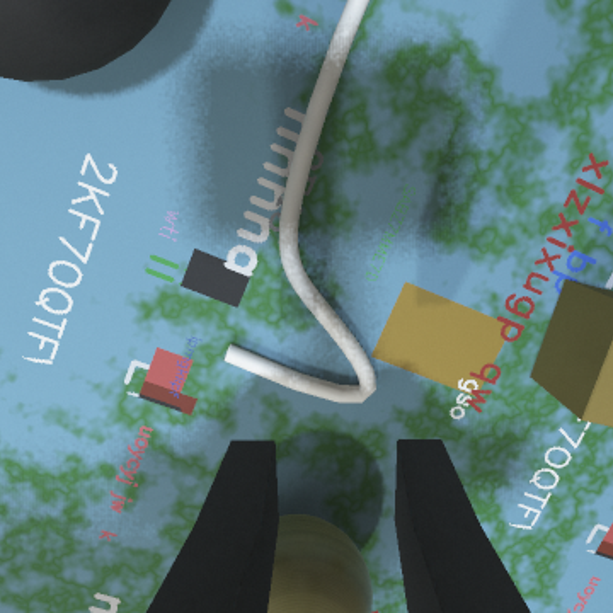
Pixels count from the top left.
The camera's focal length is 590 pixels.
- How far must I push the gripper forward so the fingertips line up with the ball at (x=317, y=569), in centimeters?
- 1.2 cm.
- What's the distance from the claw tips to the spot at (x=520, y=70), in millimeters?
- 115 mm.
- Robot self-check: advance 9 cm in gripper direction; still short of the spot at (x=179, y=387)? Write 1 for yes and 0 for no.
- 0
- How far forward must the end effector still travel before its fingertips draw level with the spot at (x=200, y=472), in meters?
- 0.042 m.
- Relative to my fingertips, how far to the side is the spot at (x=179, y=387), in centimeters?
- Left 4.4 cm.
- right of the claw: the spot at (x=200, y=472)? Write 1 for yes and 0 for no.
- 0
